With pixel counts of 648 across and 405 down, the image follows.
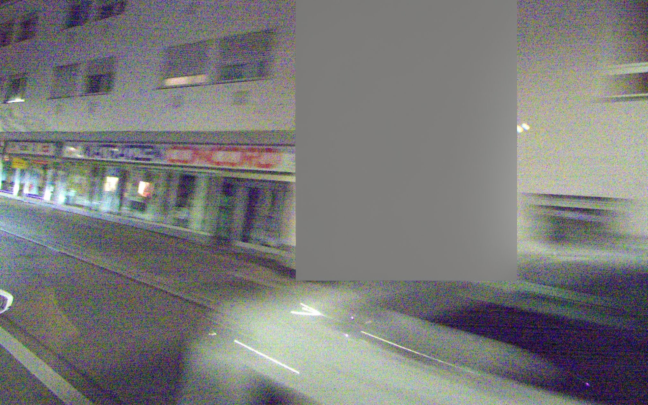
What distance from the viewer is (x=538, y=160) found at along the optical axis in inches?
207

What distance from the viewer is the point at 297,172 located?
9.54 meters

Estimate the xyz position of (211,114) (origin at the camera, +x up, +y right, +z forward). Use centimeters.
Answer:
(266, -325, 952)

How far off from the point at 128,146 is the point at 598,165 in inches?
575

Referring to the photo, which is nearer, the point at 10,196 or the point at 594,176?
the point at 594,176

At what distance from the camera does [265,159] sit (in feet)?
33.1

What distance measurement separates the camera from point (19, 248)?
662 cm

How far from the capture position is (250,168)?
10.4 meters

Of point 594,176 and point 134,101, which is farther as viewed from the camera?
point 134,101

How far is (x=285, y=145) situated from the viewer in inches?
389

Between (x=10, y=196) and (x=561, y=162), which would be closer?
(x=561, y=162)

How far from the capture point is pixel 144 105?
10.9 meters

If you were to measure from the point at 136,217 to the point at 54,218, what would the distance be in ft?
8.63

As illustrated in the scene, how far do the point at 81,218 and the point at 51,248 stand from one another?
736cm

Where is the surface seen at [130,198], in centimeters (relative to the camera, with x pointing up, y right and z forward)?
(50, -775, 1327)

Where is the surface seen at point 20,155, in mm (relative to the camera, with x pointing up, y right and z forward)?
(2887, -16263, 17732)

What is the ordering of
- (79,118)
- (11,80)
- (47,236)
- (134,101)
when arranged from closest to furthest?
(47,236), (134,101), (79,118), (11,80)

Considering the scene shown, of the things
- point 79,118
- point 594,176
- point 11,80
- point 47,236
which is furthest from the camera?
point 11,80

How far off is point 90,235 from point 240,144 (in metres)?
4.95

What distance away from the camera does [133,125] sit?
11.1 m

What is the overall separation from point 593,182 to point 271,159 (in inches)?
301

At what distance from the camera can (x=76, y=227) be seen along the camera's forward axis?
10535 millimetres

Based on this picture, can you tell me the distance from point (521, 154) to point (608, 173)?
3.70 feet
